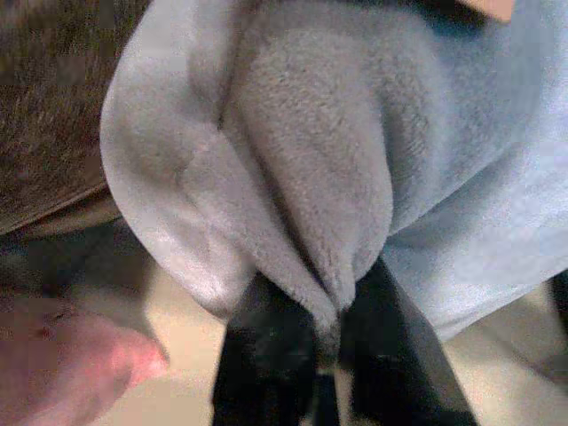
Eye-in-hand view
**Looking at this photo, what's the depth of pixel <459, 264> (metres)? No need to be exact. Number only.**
0.11

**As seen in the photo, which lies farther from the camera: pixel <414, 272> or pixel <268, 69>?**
pixel <414, 272>

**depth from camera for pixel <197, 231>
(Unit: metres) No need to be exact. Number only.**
0.08

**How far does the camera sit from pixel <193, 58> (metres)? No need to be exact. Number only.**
0.08

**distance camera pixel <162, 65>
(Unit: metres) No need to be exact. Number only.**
0.08

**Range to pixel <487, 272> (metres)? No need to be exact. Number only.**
0.11

